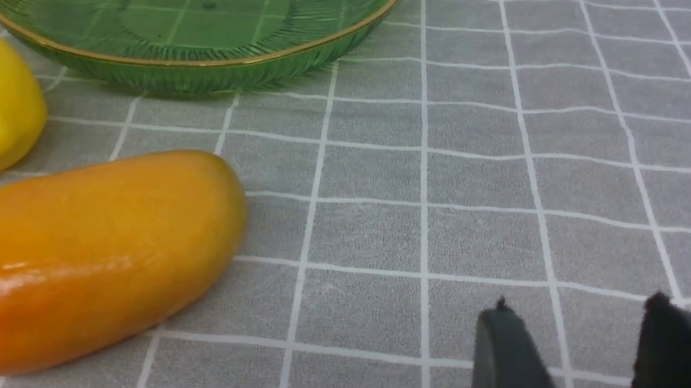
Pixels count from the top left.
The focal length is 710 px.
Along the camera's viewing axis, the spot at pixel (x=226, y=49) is 15.6 inches out.
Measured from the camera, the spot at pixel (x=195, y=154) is 10.5 inches away.
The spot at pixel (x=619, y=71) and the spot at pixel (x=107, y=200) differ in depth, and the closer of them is the spot at pixel (x=107, y=200).
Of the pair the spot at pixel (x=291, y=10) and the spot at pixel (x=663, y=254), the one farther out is the spot at pixel (x=291, y=10).
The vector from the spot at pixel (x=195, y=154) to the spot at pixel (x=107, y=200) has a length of 1.9 inches.
